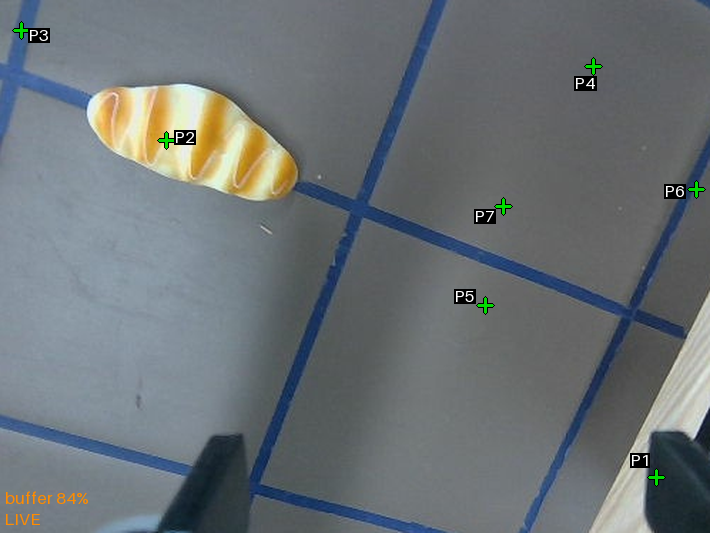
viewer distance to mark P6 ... 50.1 centimeters
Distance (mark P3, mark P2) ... 11.2 centimeters
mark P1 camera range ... 13.3 centimeters
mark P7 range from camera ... 48.9 centimeters
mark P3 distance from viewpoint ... 42.9 centimeters
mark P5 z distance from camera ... 50.6 centimeters
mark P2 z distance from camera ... 42.4 centimeters
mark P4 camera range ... 47.1 centimeters
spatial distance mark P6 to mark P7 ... 15.5 centimeters
